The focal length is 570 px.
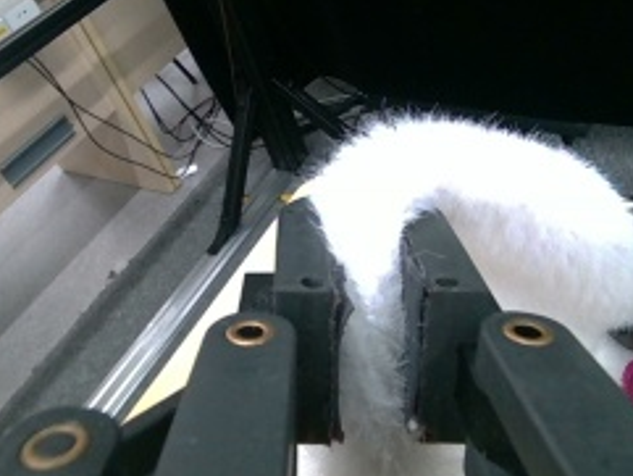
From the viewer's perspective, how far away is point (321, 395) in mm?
83

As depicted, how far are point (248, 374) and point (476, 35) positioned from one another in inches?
54.85

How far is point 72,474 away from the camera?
52 mm

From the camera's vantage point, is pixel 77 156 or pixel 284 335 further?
pixel 77 156

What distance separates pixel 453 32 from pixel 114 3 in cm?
87.9

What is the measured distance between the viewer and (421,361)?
83 millimetres

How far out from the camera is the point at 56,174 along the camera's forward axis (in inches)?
78.23

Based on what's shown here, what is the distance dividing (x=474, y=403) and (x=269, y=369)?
0.03m

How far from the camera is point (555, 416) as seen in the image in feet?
0.19

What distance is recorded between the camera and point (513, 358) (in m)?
0.07

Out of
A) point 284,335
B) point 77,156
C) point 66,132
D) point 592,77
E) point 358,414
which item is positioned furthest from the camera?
point 77,156

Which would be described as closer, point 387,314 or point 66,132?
point 387,314

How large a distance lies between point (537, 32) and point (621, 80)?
20.7 centimetres

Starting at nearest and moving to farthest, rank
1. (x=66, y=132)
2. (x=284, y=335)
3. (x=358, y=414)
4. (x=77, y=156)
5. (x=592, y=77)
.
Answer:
(x=284, y=335)
(x=358, y=414)
(x=592, y=77)
(x=66, y=132)
(x=77, y=156)

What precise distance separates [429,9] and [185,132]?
0.96m

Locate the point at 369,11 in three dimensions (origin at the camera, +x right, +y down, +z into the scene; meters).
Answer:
(0.131, -0.568, 1.410)

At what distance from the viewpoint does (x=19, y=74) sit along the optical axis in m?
1.28

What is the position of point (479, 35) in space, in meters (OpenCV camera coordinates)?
(0.376, -0.469, 1.309)

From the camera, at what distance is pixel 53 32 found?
0.98m

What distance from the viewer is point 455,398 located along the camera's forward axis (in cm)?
8.3

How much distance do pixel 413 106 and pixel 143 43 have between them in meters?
0.79

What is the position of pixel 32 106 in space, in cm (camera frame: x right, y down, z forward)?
(-67.8, -31.4, 132.2)

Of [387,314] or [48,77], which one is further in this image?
[48,77]
